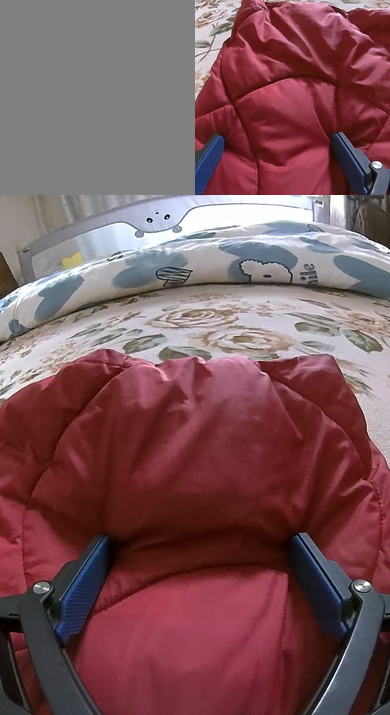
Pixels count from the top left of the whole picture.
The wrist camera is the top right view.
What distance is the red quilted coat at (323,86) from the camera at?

about 0.137 m

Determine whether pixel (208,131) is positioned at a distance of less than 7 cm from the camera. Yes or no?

no

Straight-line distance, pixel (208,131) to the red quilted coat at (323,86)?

about 0.109 m

